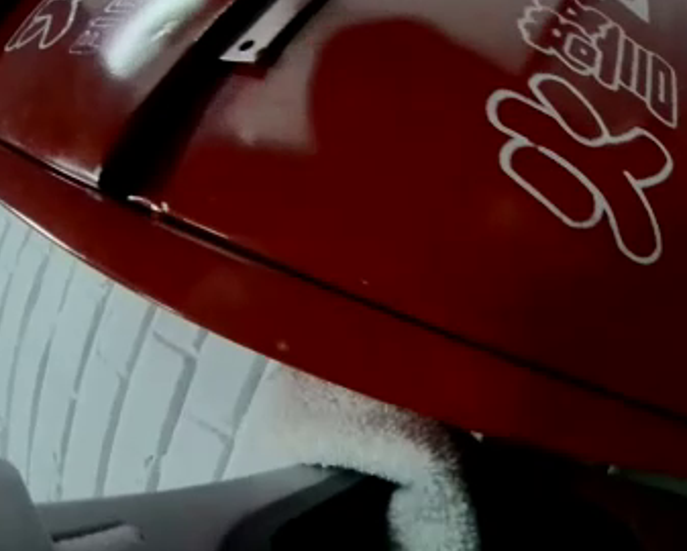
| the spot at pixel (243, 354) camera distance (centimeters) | 29 |
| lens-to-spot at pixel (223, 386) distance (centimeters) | 29 |
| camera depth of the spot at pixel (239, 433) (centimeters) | 28 |
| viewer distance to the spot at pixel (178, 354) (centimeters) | 30 |
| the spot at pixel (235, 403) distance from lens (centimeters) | 28 |
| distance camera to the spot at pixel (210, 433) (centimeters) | 28 |
